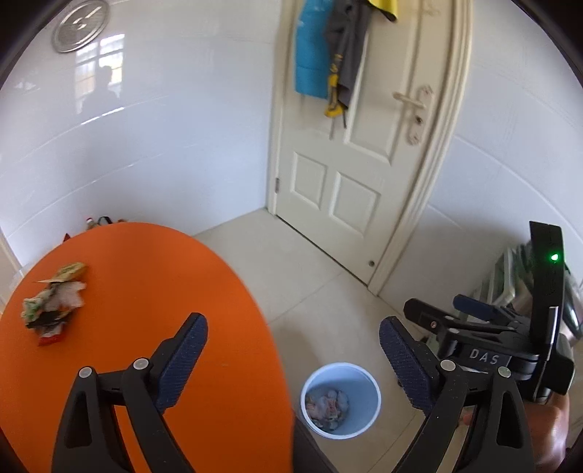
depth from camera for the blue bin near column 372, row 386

About 27.8 inches.

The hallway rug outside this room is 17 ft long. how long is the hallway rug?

17 ft

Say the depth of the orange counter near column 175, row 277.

I'd estimate 12.7 inches.

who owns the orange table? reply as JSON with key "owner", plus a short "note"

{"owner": null, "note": "can't tell from the photo"}

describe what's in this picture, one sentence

A black gripper reaches out over a room with an orange table holding a small pile of items, a round bin on the floor, a white door with cloths hanging on it, and another black gripper device at the right.

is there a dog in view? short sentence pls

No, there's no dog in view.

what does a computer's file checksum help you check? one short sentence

It helps you check that a file hasn't been changed or corrupted.

